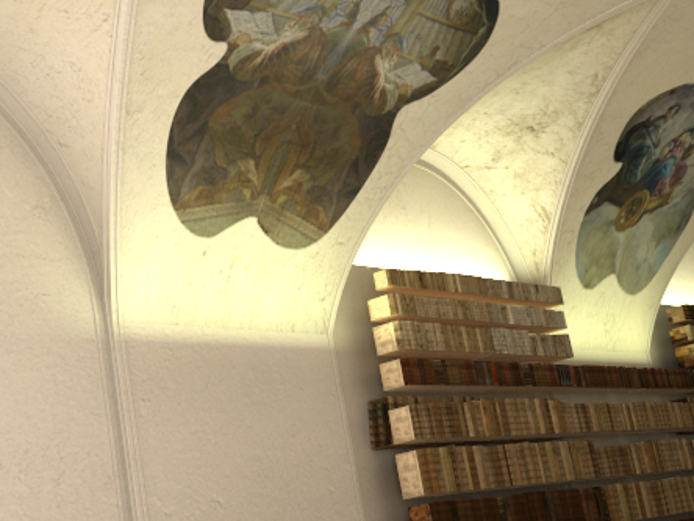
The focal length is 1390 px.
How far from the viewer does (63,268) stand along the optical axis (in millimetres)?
11923

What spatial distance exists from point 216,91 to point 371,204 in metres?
3.02

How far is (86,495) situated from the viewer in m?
11.5

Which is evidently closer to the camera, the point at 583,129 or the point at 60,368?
the point at 60,368

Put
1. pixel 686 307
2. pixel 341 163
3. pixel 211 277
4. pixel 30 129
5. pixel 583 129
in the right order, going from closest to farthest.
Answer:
1. pixel 30 129
2. pixel 211 277
3. pixel 341 163
4. pixel 583 129
5. pixel 686 307

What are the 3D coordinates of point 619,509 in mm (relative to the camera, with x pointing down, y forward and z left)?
(3073, 17523, -3381)

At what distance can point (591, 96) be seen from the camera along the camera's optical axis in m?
16.7

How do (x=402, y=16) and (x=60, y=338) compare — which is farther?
(x=402, y=16)

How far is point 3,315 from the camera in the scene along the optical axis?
11252 millimetres

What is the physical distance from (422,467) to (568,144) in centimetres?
496

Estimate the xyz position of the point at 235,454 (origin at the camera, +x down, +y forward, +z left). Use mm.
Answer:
(1784, 12914, 1035)

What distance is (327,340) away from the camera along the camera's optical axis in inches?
573

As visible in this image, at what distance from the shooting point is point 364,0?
12650 mm

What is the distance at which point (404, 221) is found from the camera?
54.5 ft

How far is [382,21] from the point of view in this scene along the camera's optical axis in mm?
13034

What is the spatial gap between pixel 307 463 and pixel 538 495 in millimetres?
3477

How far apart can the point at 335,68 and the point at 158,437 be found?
3816 millimetres

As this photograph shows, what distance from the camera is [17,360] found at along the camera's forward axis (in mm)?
11245

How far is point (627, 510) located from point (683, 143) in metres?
5.01

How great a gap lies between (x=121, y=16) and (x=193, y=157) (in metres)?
1.82

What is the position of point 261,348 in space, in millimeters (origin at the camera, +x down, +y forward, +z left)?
(853, 13651, 838)

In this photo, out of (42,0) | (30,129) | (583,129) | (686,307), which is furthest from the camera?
(686,307)

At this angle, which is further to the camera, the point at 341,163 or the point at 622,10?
the point at 622,10
